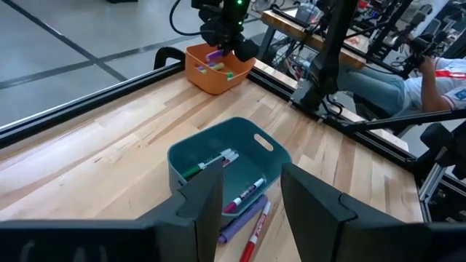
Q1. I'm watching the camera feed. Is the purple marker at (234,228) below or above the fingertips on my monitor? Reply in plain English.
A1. The purple marker at (234,228) appears below the fingertips in the image.

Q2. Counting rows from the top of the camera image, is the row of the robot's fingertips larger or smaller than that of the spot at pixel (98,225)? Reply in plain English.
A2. The row number is smaller for the robot's fingertips.

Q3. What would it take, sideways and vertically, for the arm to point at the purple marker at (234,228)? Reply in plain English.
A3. Needs 1.2 cm left and 21.0 cm down to point at the purple marker at (234,228).

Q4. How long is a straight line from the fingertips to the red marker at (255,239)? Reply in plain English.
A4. I'd put it at 30.0 cm.

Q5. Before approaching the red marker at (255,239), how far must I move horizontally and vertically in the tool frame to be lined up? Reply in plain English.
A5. To center the red marker at (255,239) on the tool axis, the gripper moves 2.2 cm right and 22.8 cm down.

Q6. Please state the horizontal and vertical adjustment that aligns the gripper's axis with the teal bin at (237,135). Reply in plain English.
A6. To line the gripper up with the teal bin at (237,135) in its own frame, it should move 0.6 cm left and 11.5 cm down.

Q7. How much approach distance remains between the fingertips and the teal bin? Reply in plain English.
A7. About 36.1 cm, forward only.

